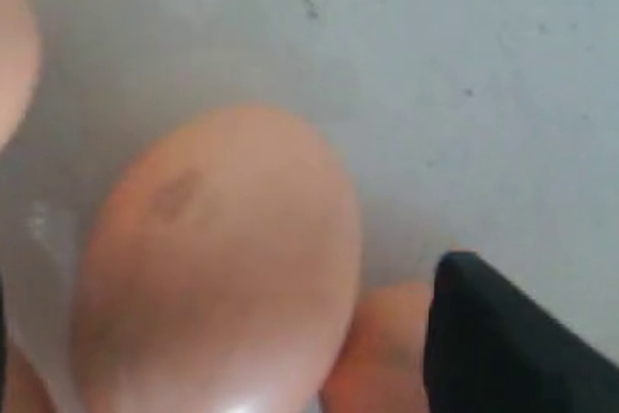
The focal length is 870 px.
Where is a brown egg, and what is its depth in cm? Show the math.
Pixel: (219, 269)
Opposite edges: (90, 244), (343, 339)
Apparent span = √((343 − 90)² + (339 − 244)²) = 270 px
Actual span ≈ 3.9 cm
Depth = focal length × actual span / apparent span = 870 × 3.9 / 270 = 12.6 cm
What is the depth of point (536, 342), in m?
0.092
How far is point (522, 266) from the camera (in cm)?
16.9
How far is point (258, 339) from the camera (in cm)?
12.2
